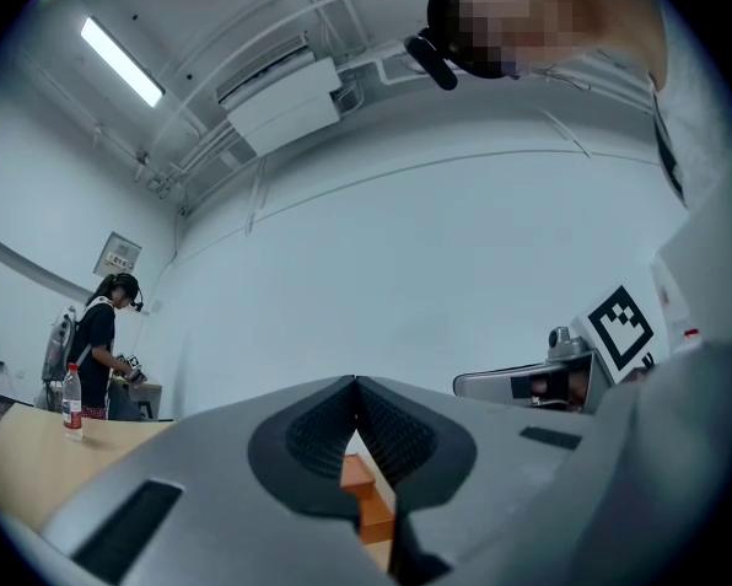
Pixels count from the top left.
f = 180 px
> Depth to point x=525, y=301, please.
Approximately 61cm.
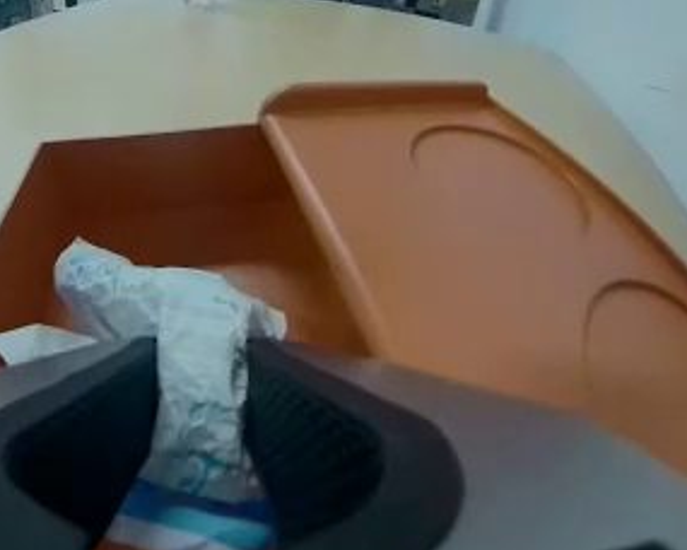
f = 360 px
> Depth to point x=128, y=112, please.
Approximately 26cm.
